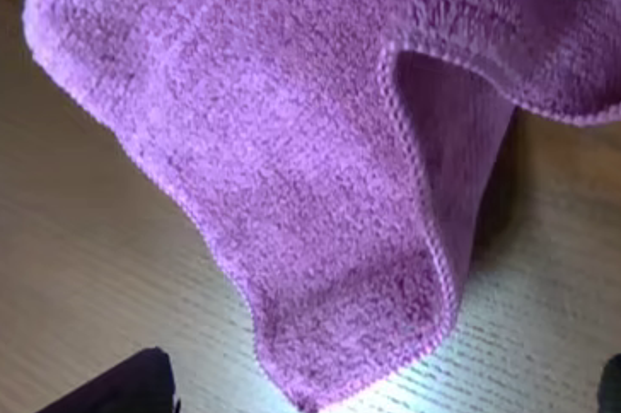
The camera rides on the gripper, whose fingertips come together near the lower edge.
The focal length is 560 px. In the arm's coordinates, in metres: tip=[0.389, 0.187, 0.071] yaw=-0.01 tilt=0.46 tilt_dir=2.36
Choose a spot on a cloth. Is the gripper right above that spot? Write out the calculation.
Cloth: pixel (302, 36)
Where the gripper would land: (471, 280)
Error right in the picture ≈ -0.049 m
Error up in the picture ≈ 0.073 m
Picture right, in the arm's axes = (cos(yaw), sin(yaw)) = (cos(-0.01), sin(-0.01)) = (1.000, -0.010)
Picture up, in the arm's axes = (-sin(yaw), cos(yaw)) = (0.010, 1.000)
Move = error right × picture right + error up × picture up = -0.049 × (1.000, -0.010) + 0.073 × (0.010, 1.000) = (-0.048, 0.073) m
New position = tip + move = (0.389, 0.187) + (-0.048, 0.073) = (0.341, 0.260) m
Distance to move = √((-0.048)² + 0.073²) = 0.087 m
Lined up (within 0.02 m)? 0.087 ≥ 0.02, so no
